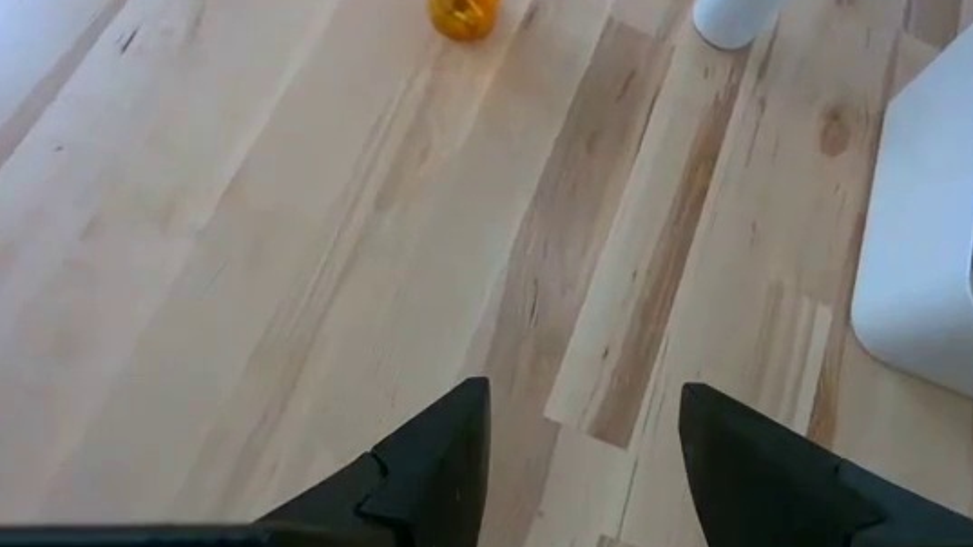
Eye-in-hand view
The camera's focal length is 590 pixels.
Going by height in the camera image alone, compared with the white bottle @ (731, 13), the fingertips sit lower.
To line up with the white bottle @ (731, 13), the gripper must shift right.
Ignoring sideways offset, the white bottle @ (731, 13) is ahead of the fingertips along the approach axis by 0.27 metres.
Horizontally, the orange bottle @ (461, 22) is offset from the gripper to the left.
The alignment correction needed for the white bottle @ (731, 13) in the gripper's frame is 0.10 metres right and 0.10 metres up.
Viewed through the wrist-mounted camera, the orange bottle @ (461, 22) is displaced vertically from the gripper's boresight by 0.09 metres up.
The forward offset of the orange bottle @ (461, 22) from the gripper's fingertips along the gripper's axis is 0.25 metres.
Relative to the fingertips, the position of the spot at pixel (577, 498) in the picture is lower.
